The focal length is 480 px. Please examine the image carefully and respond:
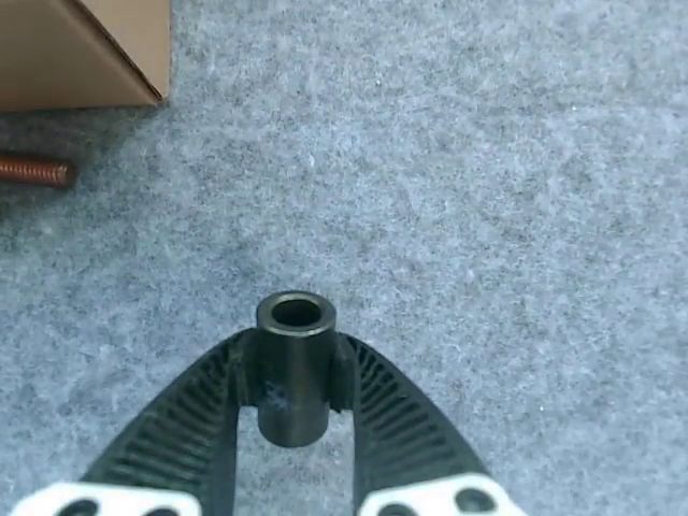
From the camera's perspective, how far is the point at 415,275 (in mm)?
140

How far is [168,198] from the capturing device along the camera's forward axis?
0.476 feet

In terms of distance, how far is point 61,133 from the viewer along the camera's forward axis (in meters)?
0.150

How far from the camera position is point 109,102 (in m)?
0.147

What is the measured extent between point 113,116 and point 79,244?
4.0 centimetres

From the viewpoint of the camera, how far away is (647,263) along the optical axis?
139mm

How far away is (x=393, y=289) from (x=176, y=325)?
0.210 ft

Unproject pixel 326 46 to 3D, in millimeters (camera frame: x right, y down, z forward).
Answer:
(-8, -64, 148)

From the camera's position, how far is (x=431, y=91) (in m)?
0.145

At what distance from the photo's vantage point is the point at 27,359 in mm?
144

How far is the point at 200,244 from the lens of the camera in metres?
0.143

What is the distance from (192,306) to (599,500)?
0.132 meters

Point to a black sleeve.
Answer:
[295,371]

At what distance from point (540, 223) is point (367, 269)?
5.2cm

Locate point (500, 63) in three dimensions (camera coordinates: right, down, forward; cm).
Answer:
(4.4, -5.8, 14.6)
